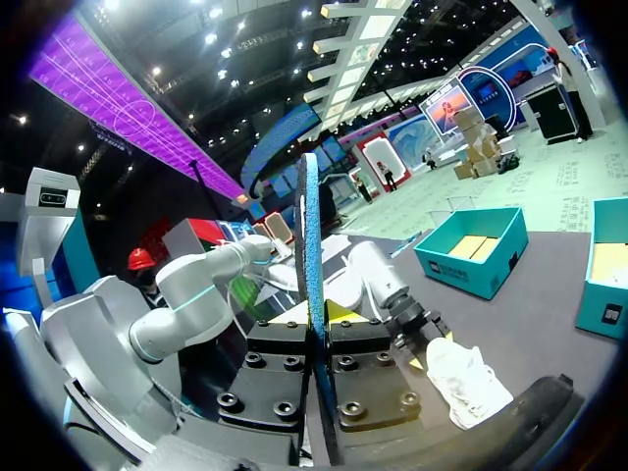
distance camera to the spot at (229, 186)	7891 millimeters
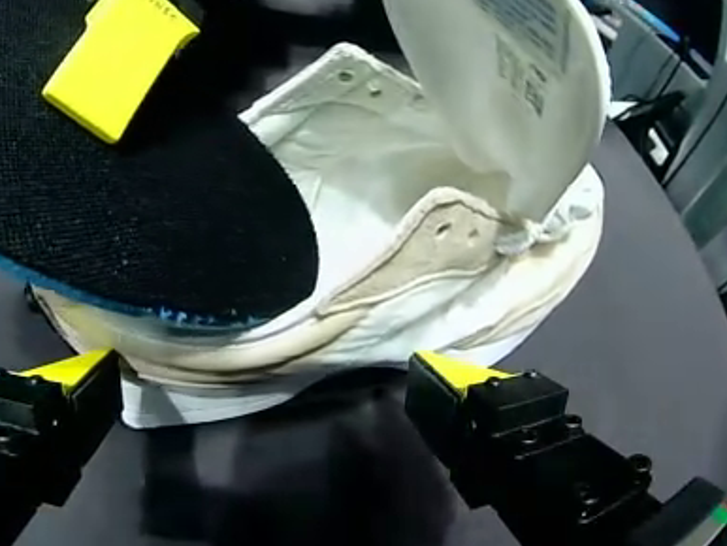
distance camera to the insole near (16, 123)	48 millimeters
